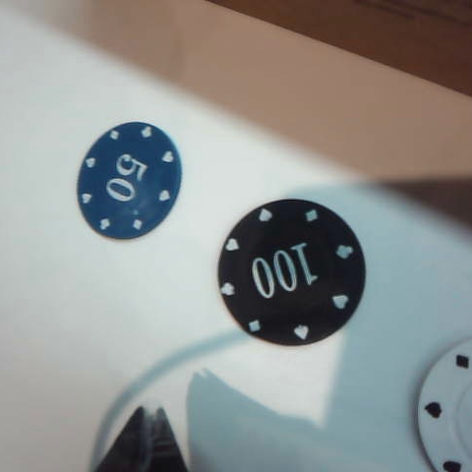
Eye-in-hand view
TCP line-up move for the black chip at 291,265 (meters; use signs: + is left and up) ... -0.035, 0.013
